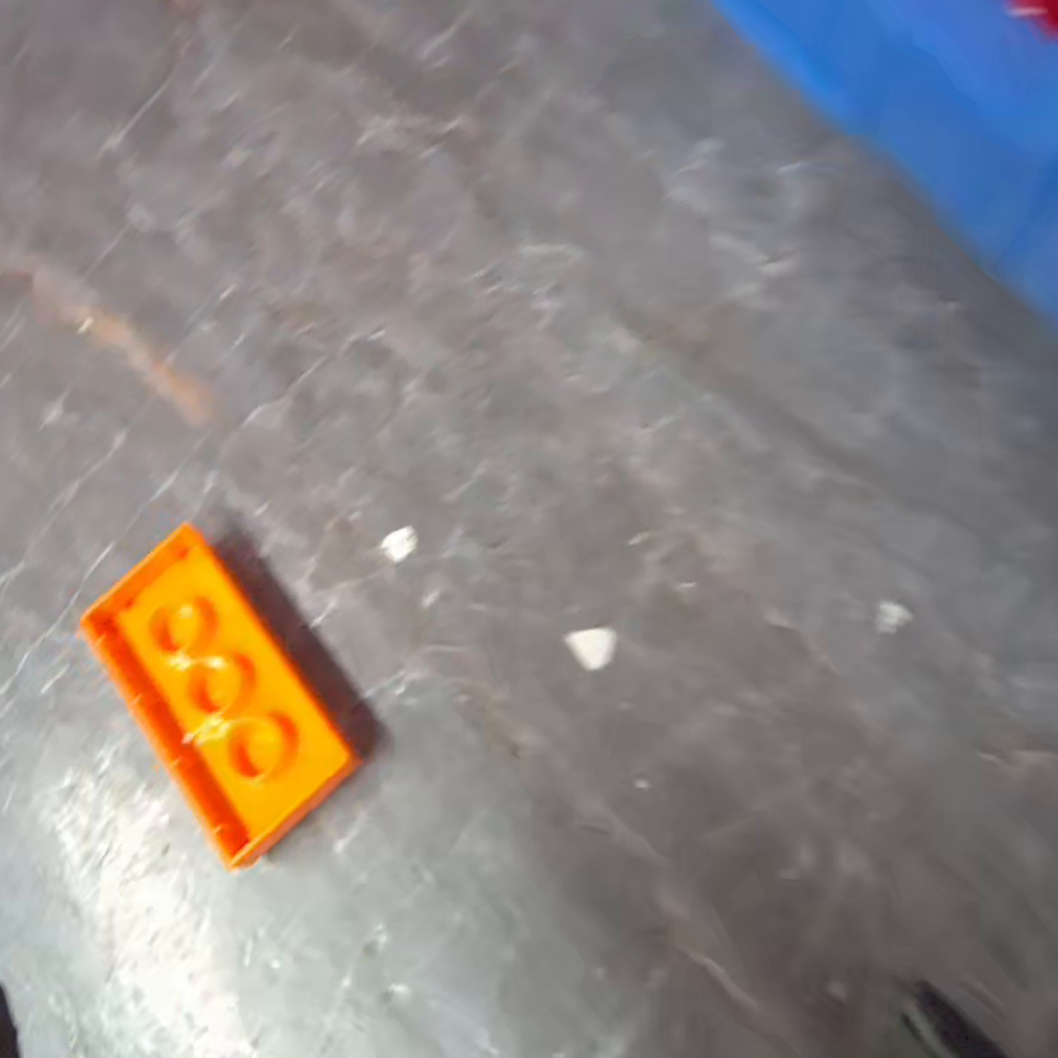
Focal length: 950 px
> If the image centre were the origin and the x-axis pointed right, would the oblong orange lego seen at x=258, y=754's x value be positive or negative?
Negative.
> If the gripper is at the image centre, which way, right or left, must it move in the image to reach the oblong orange lego seen at x=258, y=754?
Left.
